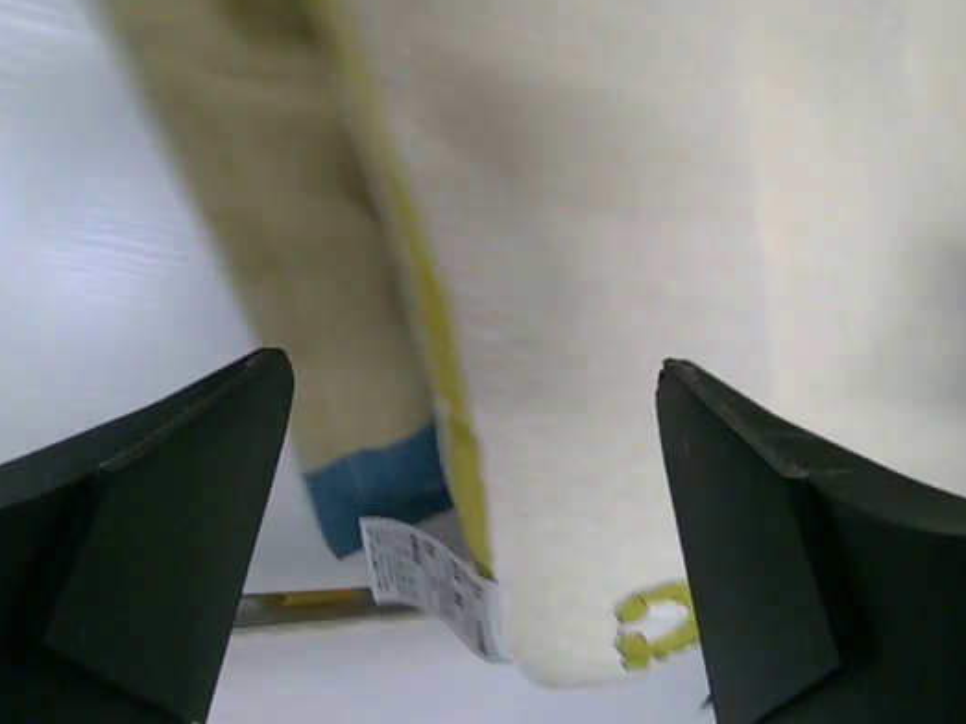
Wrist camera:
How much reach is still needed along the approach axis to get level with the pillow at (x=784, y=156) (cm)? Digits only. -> 8
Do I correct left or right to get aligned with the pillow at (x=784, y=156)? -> right
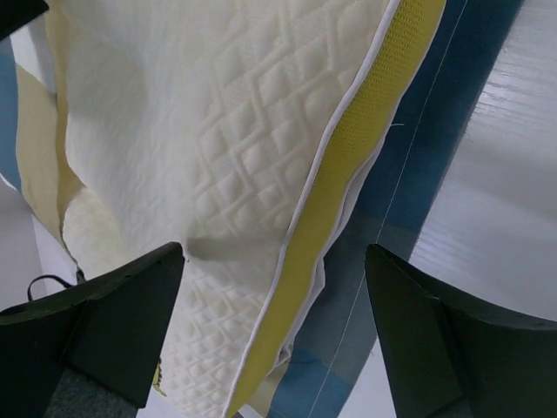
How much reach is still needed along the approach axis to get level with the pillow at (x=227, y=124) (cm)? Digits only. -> 2
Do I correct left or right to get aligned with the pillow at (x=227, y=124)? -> left
